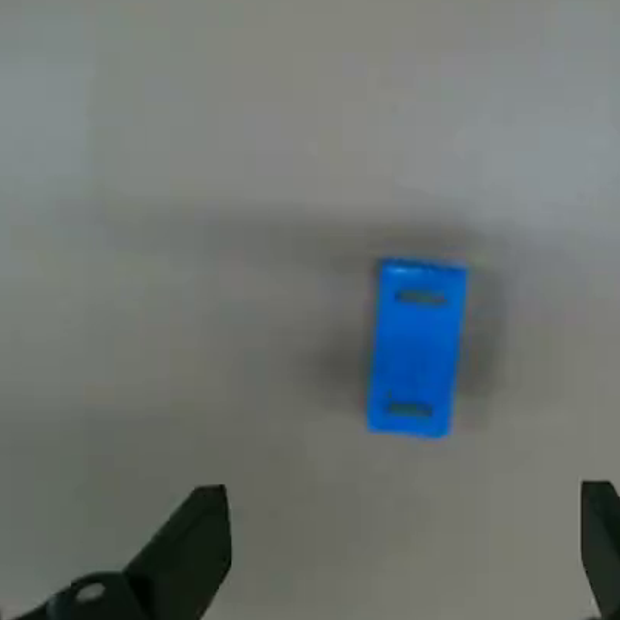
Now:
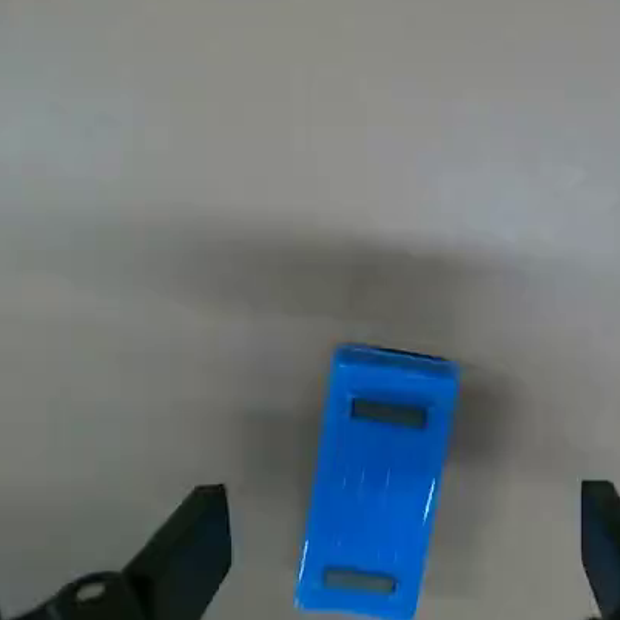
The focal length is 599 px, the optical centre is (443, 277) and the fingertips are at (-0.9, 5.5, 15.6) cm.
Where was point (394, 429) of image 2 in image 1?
[426, 308]
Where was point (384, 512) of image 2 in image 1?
[423, 363]
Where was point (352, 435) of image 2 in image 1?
[397, 313]
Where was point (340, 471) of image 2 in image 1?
[391, 338]
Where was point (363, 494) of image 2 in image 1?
[407, 351]
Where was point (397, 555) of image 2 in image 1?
[432, 390]
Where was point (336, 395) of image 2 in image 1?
[386, 290]
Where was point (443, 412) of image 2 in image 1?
[458, 297]
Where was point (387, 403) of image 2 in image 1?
[420, 293]
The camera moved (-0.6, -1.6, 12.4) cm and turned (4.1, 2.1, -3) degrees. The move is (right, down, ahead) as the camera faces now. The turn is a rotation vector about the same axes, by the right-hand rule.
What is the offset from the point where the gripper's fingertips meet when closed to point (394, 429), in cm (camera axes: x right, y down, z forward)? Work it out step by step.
Match in image 1: (426, 308)
Lens distortion: small
Corrected for the turn = (426, 308) rotated by (-4.1, -2.1, 3) degrees = (401, 350)
Shift in y = 350 - 429 = -79 px
Pixels from centre = 350 - 277 = 73 px
Depth = (focal length × move down - pixels from centre × move ahead) / shift = (599 × (-1.6) - 73 × 12.4) / (-79) = (-958.4 - 905.2) / (-79) = -1863.6 / (-79) = 23.6 cm
Right of the camera = (x - centre x) × depth / focal length = (394 - 443) × 23.6 / 599 = -1.9 cm
Down from the camera = (y - centre y) × depth / focal length = (429 - 277) × 23.6 / 599 = 6.0 cm
Offset = (right, down, depth) - fingertips = (-1.9, 6.0, 23.6) - (-0.9, 5.5, 15.6) = (-1.0, 0.5, 8.0) cm
Between the fingers? no
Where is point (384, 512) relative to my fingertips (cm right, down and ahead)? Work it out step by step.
Match in image 1: (423, 363)
Lens distortion: small
Corrected for the turn = (423, 363) rotated by (-4.1, -2.1, 3) degrees = (395, 406)
Shift in y = 406 - 512 = -106 px
Pixels from centre = 406 - 277 = 129 px
Depth = (focal length × move down - pixels from centre × move ahead) / shift = (599 × (-1.6) - 129 × 12.4) / (-106) = (-958.4 - 1599.6) / (-106) = -2558 / (-106) = 24.1 cm
Right of the camera = (x - centre x) × depth / focal length = (384 - 443) × 24.1 / 599 = -2.4 cm
Down from the camera = (y - centre y) × depth / focal length = (512 - 277) × 24.1 / 599 = 9.5 cm
Offset = (right, down, depth) - fingertips = (-2.4, 9.5, 24.1) - (-0.9, 5.5, 15.6) = (-1.5, 4.0, 8.5) cm
Between the fingers? no
